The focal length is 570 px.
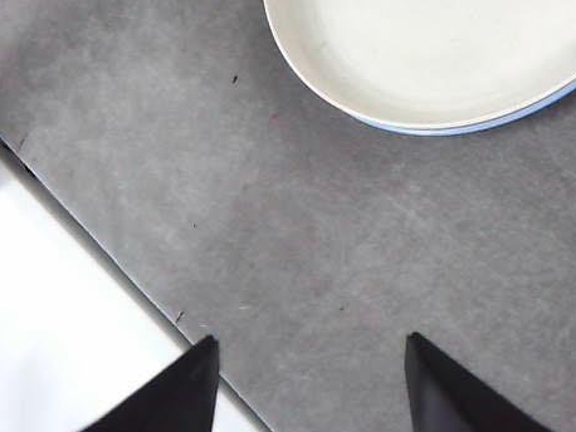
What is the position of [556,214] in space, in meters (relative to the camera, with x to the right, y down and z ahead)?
(0.125, -0.001, 0.260)

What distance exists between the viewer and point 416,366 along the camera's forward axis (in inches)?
4.17

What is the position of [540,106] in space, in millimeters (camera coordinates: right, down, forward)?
(112, -49, 248)

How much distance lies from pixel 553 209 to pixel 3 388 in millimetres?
400

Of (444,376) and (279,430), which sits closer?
(444,376)

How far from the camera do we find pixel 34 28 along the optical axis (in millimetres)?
488

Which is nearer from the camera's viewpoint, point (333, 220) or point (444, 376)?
point (444, 376)

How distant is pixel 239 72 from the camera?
37.1 cm

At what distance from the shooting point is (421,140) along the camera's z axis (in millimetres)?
301

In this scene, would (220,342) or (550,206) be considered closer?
(550,206)

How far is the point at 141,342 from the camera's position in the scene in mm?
373

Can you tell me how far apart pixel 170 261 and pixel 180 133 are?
0.286 ft

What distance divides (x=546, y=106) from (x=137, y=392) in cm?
22.0

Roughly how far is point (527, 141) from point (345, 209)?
101mm

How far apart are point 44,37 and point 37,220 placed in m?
0.155

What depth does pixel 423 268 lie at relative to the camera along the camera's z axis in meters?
0.289

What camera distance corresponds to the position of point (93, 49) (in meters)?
0.445

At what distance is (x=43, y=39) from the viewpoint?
0.479 meters

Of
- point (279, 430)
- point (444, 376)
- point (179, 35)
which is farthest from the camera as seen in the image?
point (179, 35)

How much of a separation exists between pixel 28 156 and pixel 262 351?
267mm

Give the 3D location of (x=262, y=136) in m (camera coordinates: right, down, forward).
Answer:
(-0.016, -0.050, 0.354)

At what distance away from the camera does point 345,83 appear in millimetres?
310

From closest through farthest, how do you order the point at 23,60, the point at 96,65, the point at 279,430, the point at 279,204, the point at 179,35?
the point at 279,430, the point at 279,204, the point at 179,35, the point at 96,65, the point at 23,60
